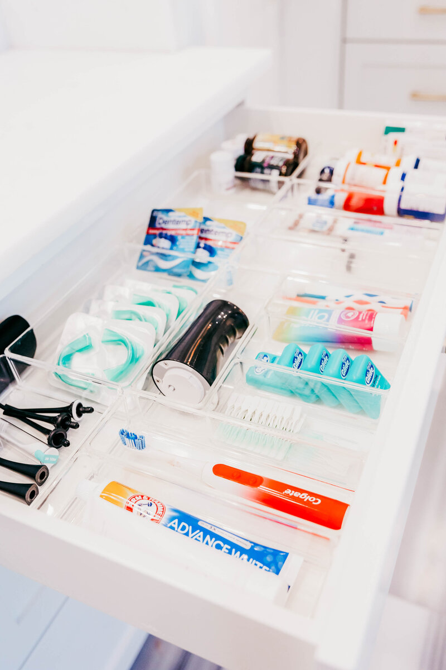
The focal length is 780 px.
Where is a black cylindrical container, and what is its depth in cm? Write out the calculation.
Pixel: (200, 353)
Opposite edges: (168, 395), (234, 305)
Apparent size = √((234 - 168)² + (395 - 305)²) = 112 px
Physical size ≈ 9.8 cm
Depth = focal length × physical size / apparent size = 780 × 9.8 / 112 = 68.3 cm
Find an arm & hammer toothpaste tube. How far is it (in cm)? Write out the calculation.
Pixel: (200, 534)
Opposite edges: (80, 483), (292, 580)
Apparent size = √((292 - 80)² + (580 - 483)²) = 233 px
Physical size ≈ 17.2 cm
Depth = focal length × physical size / apparent size = 780 × 17.2 / 233 = 57.6 cm
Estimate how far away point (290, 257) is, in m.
0.881
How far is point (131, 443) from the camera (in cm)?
63.9
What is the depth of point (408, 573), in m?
1.006
